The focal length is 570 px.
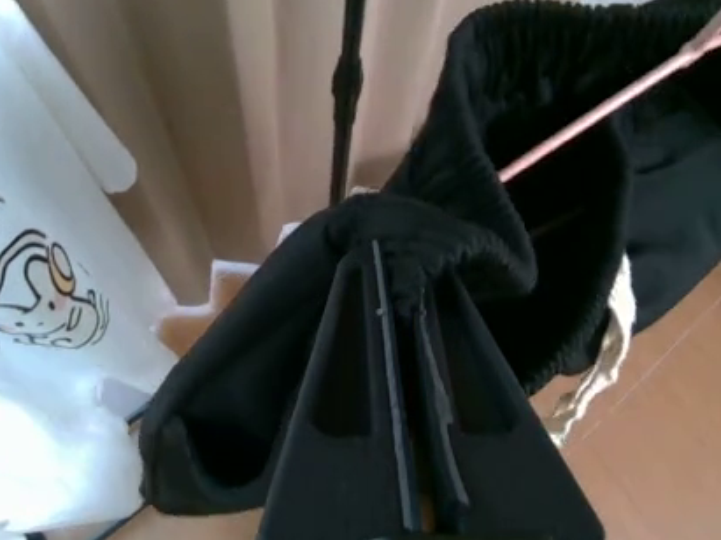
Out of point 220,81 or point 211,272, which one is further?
point 211,272

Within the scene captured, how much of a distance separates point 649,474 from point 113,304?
1194 mm

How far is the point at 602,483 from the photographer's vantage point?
1.26 m

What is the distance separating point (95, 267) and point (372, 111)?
2.390 feet

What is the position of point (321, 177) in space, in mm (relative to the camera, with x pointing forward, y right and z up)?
(1290, -89, 208)

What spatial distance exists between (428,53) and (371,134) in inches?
8.55

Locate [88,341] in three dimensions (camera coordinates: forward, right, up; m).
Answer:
(0.645, -0.313, -0.081)

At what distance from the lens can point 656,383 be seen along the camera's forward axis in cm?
138.9

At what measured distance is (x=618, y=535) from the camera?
1.20 metres

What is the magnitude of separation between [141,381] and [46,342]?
0.862 feet

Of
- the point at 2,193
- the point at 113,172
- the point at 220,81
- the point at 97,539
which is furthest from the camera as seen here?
the point at 97,539

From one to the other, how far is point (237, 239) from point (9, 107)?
0.82m

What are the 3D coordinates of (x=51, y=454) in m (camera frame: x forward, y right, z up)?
(0.604, -0.336, -0.201)

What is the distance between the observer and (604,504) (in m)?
1.23

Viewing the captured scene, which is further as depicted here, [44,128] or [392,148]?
[392,148]

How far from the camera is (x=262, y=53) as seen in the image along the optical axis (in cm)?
87.1

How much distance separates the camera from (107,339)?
0.68 meters

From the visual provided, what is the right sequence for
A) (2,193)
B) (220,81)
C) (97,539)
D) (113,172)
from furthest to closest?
(97,539)
(220,81)
(113,172)
(2,193)

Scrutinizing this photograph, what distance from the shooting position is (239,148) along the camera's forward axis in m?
1.03

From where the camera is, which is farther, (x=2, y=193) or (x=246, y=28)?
(x=246, y=28)

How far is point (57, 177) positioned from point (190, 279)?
0.71 m

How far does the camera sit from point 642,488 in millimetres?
1260

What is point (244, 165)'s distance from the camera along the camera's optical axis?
1081 millimetres
